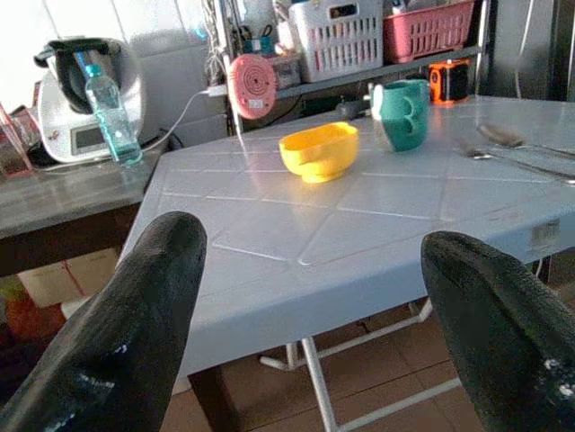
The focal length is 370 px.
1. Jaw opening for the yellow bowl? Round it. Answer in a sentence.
The real-world width of the yellow bowl is close to 4 inches.
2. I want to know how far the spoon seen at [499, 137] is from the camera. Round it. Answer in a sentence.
The spoon seen at [499, 137] has a depth from the camera of 18 inches.
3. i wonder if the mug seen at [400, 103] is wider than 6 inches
No
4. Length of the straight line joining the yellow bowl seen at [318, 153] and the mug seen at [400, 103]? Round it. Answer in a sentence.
The distance separating the yellow bowl seen at [318, 153] and the mug seen at [400, 103] is roughly 6 inches.
